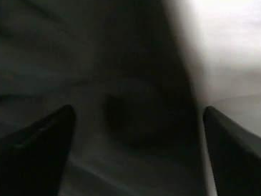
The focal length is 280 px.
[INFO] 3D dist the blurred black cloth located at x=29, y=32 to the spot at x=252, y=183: 16.3 cm
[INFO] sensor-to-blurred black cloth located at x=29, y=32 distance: 18.8 cm
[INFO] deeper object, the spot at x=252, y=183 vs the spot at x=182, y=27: The spot at x=182, y=27
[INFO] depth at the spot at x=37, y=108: 22.6 cm
